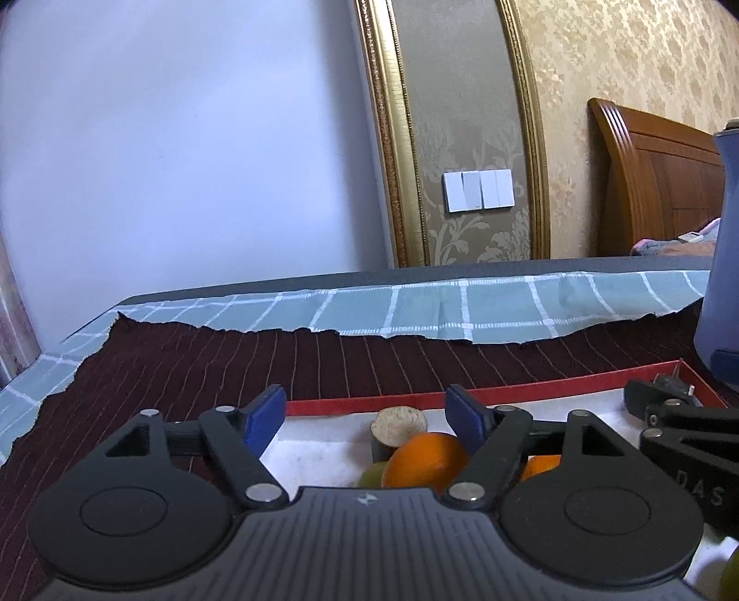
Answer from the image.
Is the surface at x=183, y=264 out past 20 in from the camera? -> Yes
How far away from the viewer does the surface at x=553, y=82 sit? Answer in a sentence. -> The z-distance from the camera to the surface at x=553, y=82 is 0.689 m.
